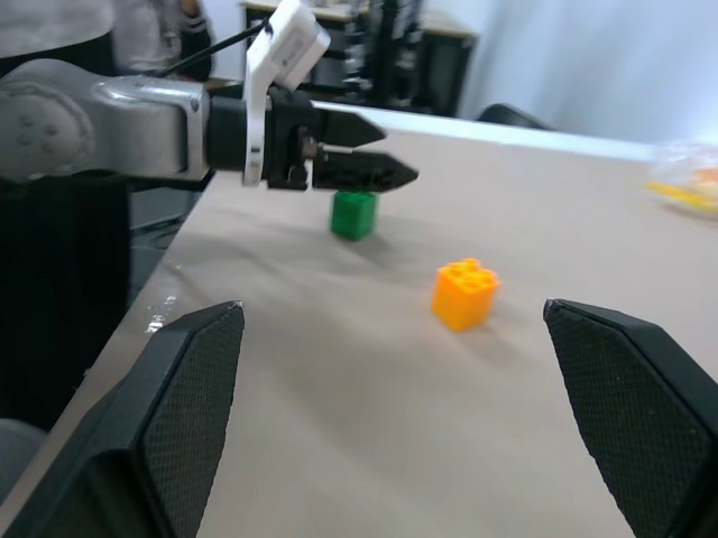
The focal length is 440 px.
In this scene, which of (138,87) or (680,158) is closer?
(138,87)

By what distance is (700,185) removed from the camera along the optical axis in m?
0.561

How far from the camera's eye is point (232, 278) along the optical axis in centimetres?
33.3

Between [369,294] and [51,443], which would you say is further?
[369,294]

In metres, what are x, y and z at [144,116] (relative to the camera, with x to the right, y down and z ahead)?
(-0.122, -0.089, 0.257)

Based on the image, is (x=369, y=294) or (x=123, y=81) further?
(x=369, y=294)

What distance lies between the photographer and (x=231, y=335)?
92 millimetres

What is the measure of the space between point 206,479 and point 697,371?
0.080 metres

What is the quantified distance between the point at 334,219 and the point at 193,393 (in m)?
0.328

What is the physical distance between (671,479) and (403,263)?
31.6cm

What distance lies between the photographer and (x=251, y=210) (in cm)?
42.4

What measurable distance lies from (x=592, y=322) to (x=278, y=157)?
248 mm

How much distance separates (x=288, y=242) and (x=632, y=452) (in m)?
0.333

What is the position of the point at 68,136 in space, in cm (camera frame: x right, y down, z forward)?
(-16.1, -7.5, 24.8)

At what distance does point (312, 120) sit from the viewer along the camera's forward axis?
0.291m

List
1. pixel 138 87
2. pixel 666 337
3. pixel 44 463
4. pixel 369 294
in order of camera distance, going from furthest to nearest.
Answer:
pixel 369 294
pixel 138 87
pixel 44 463
pixel 666 337

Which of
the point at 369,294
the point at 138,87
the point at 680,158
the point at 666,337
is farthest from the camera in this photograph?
the point at 680,158

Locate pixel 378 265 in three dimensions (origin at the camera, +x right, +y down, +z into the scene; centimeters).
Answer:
(2.0, -0.3, 37.1)

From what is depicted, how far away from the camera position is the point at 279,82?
0.933 ft

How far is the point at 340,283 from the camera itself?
34.5cm

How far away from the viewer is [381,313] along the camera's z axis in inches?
12.61

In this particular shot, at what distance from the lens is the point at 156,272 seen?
0.325 meters

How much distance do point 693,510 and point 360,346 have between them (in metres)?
0.232
